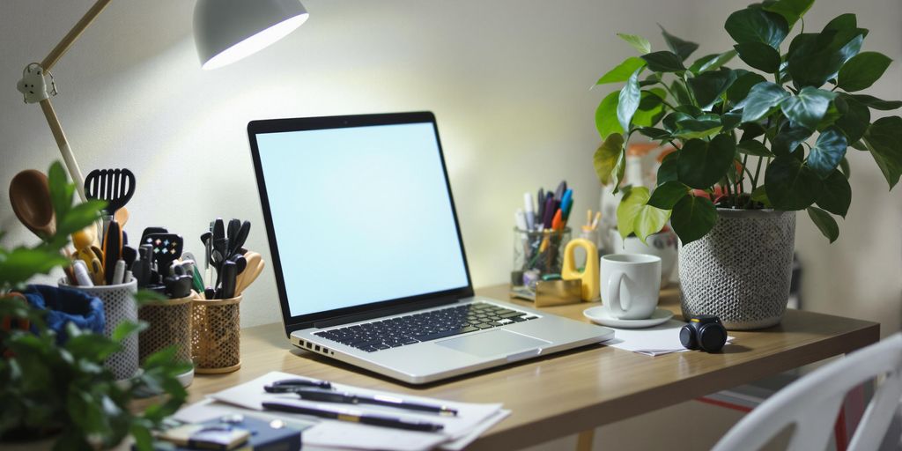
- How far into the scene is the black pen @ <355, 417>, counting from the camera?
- 117.1 centimetres.
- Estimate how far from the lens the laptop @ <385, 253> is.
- Around 154.7 centimetres.
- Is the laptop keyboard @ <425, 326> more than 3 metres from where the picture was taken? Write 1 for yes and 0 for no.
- 0
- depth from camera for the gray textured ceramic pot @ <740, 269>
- Around 147.2 centimetres.
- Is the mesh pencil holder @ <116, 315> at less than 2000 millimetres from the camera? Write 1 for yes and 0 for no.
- 1
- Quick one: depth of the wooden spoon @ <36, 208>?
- 126.6 centimetres from the camera.
